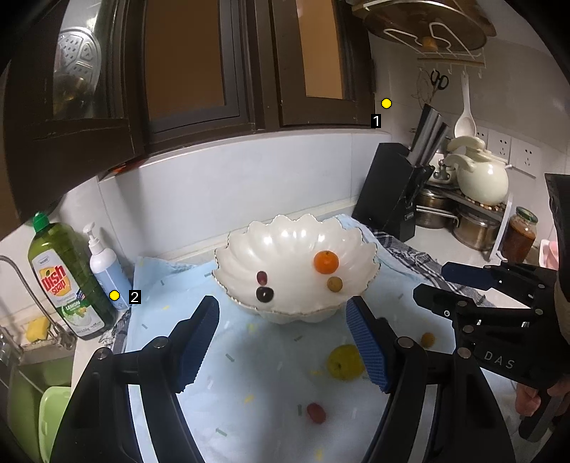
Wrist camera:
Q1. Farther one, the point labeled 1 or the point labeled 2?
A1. point labeled 1

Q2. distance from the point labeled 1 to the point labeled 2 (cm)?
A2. 88.1

